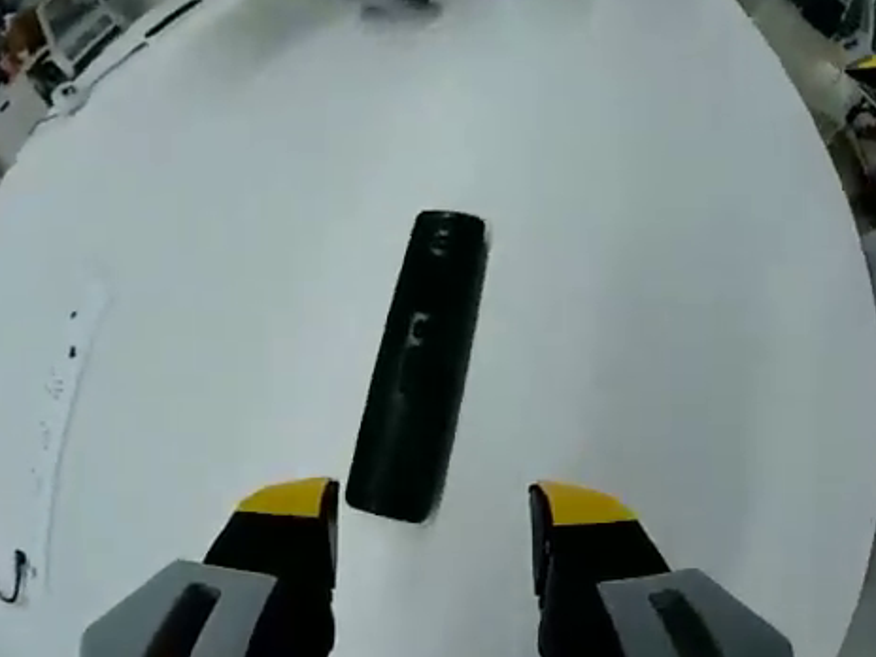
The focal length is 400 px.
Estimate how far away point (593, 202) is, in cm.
22.7
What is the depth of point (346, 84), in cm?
29.5
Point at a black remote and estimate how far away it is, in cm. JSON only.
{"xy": [408, 425], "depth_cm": 16.9}
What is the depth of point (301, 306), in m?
0.211
